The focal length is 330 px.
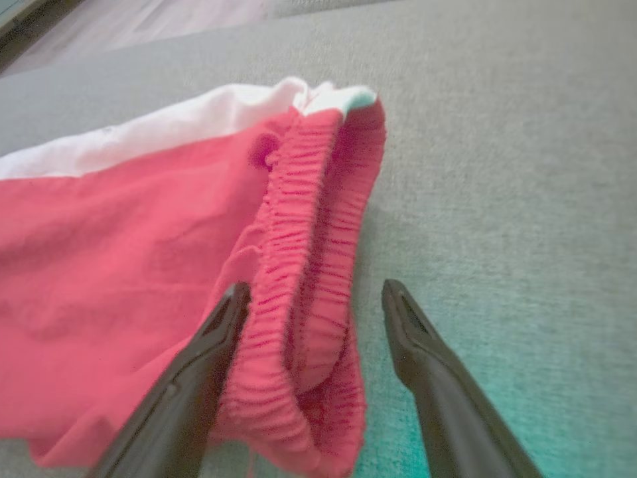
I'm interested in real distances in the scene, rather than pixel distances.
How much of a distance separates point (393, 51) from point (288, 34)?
9.4cm

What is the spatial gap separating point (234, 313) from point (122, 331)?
5.4 centimetres

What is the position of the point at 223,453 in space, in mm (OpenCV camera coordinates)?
(-31, 69, 100)

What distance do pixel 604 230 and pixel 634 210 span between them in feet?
0.05

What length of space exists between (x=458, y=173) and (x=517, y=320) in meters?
0.06

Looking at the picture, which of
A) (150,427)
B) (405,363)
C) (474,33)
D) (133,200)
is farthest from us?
(474,33)

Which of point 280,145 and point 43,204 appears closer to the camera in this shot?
point 280,145

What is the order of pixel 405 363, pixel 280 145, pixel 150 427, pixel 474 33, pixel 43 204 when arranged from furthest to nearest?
pixel 474 33, pixel 43 204, pixel 280 145, pixel 405 363, pixel 150 427

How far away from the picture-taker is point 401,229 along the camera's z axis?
12.9 centimetres

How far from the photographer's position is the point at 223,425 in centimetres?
7.9

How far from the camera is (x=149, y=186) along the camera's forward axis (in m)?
0.14

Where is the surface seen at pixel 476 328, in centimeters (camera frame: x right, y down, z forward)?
(5.1, 2.9, 10.5)

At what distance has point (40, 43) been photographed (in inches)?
67.61

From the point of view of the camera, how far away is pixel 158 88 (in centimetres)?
24.0

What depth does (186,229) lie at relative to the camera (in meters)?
0.12

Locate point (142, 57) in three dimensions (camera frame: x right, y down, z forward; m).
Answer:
(-0.156, -0.161, 0.295)

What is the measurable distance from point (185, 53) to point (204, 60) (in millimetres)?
34

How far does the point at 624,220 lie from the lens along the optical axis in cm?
11.5

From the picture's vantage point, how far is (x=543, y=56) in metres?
0.18

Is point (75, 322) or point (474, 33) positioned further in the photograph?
point (474, 33)

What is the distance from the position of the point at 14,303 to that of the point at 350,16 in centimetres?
27.7

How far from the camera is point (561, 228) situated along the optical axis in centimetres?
11.8
